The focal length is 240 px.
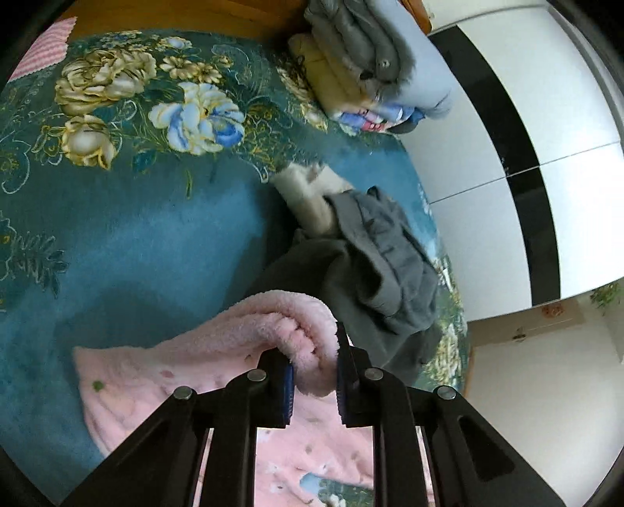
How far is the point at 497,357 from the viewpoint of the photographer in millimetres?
2179

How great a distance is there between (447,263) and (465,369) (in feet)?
2.36

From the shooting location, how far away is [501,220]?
1224mm

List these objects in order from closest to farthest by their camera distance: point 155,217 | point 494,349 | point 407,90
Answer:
point 155,217 → point 407,90 → point 494,349

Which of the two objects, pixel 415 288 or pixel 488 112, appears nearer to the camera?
pixel 415 288

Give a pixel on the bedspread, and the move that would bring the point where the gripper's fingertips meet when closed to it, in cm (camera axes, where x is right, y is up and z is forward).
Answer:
[137, 234], offset (-22.6, 8.1, 11.9)

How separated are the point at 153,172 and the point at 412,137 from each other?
1545 mm

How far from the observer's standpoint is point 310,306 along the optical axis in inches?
4.30

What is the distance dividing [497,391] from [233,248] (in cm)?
290.2

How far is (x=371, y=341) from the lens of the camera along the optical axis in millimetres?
269

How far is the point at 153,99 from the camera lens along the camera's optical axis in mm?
273

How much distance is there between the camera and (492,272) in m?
1.42

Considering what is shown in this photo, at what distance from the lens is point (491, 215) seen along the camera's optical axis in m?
1.25

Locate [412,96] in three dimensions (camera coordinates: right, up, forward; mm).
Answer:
(273, 463, 472)

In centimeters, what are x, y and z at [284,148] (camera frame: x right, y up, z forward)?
(-5.9, 27.4, 48.8)

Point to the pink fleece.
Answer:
(218,351)

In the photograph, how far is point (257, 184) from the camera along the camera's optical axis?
413 mm

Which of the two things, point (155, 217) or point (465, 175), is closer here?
point (155, 217)

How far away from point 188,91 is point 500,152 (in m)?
1.67
